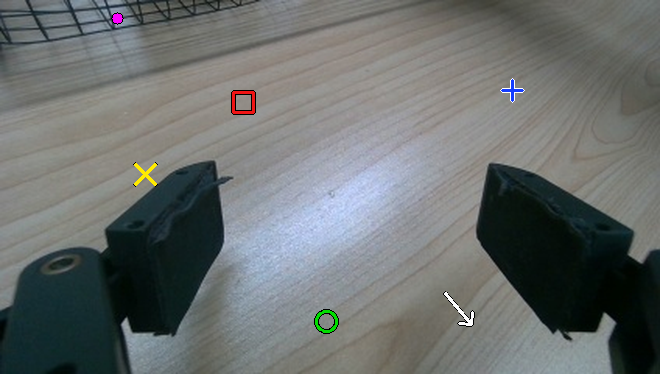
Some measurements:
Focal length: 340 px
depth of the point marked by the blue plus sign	8 inches
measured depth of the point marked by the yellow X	5 inches
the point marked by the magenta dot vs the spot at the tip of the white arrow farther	The point marked by the magenta dot
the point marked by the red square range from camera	6 inches
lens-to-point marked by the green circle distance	5 inches
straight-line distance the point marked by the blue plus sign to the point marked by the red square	6 inches
